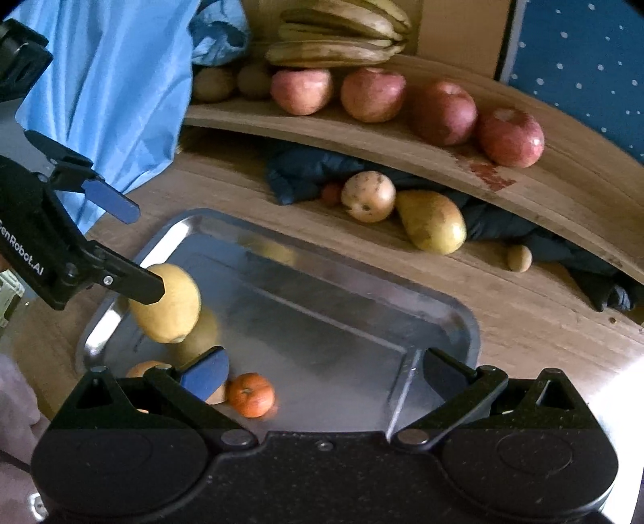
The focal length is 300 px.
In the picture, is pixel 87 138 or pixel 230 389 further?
pixel 87 138

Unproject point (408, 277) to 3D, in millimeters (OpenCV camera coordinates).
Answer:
(75, -1, 261)

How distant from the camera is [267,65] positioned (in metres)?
0.29

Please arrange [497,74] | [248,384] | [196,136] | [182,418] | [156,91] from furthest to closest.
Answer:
1. [196,136]
2. [156,91]
3. [497,74]
4. [248,384]
5. [182,418]

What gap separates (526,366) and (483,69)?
0.29 metres

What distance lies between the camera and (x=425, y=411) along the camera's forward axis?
196 millimetres

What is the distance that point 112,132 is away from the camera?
0.27m

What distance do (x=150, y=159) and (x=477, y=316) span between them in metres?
0.42

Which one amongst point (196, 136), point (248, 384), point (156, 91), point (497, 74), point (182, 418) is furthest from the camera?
point (196, 136)

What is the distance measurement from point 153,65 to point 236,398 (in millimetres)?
363

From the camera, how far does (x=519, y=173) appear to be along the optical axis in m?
0.24

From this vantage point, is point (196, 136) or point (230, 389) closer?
point (230, 389)

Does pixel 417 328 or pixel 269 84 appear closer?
pixel 417 328

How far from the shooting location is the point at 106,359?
0.713 ft

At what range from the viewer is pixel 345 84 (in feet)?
0.84

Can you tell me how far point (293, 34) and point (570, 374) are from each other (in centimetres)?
42.8

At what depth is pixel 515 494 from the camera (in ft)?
0.11

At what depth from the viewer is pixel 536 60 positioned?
18.6 centimetres

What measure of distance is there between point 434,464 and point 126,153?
0.39 metres

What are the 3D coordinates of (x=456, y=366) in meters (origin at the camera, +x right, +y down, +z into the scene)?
(0.049, 0.032, 0.100)

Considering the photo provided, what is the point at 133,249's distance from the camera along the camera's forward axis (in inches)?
11.24

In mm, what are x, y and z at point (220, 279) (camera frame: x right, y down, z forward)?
(-91, 1, 262)

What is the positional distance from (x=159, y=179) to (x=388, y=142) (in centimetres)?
29.6
